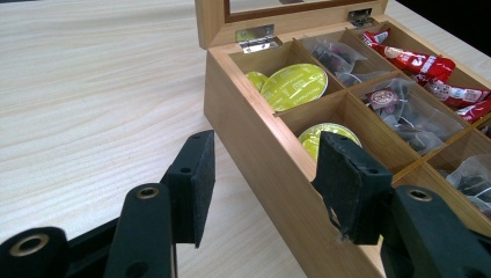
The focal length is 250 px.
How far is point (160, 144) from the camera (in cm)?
22.2
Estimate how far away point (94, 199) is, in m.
0.184
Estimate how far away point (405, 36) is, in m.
0.267
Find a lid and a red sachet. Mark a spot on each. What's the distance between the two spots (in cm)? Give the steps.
Lid: pixel (293, 15), depth: about 22.2 cm
Red sachet: pixel (429, 66), depth: about 20.8 cm
Offset across the image: about 12.1 cm
Depth offset = 22.2 - 20.8 = 1.4 cm
Total distance = sqrt(offset across the image^2 + depth offset^2) = sqrt(12.1^2 + 1.4^2) = 12.2 cm
